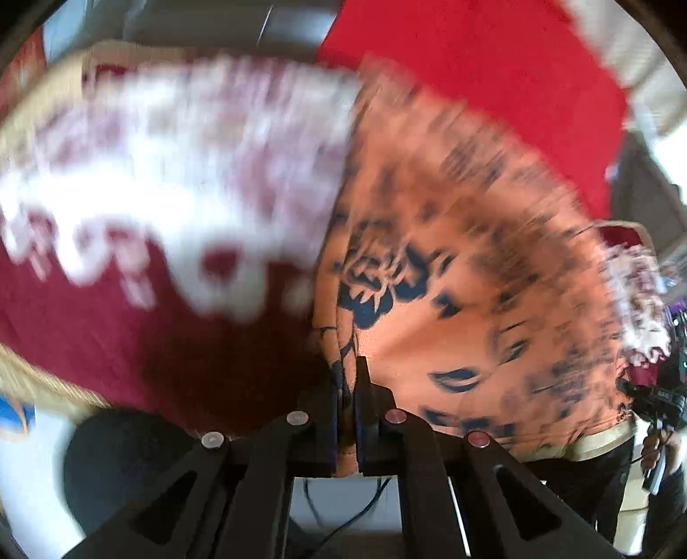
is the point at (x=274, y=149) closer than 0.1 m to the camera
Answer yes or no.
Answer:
No.
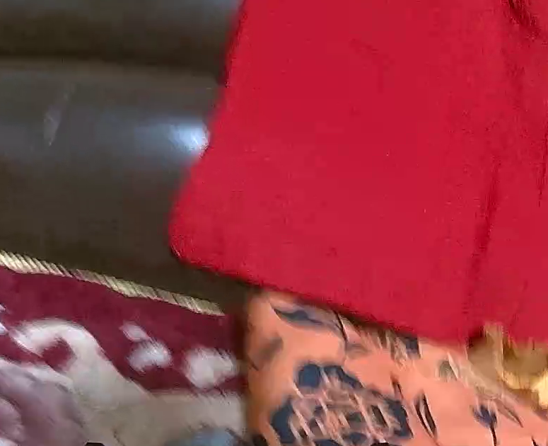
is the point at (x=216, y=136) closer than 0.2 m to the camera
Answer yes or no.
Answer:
No.
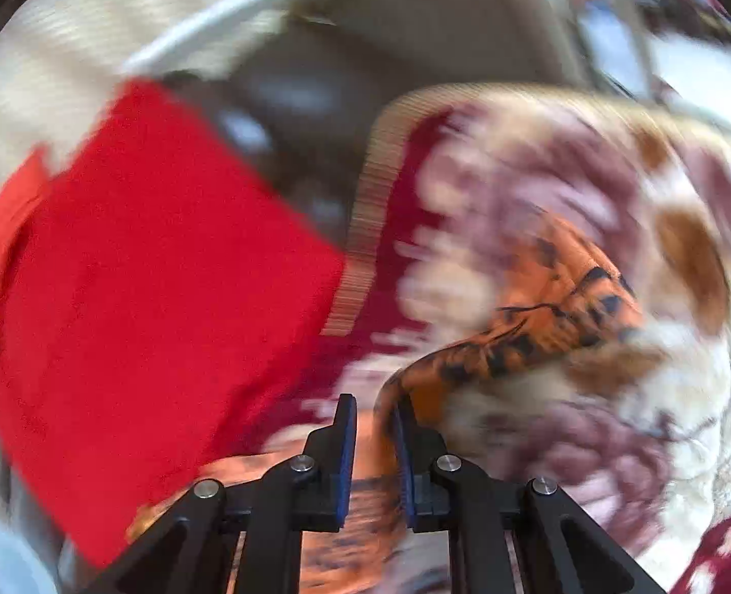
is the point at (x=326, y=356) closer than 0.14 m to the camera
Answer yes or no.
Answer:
No.
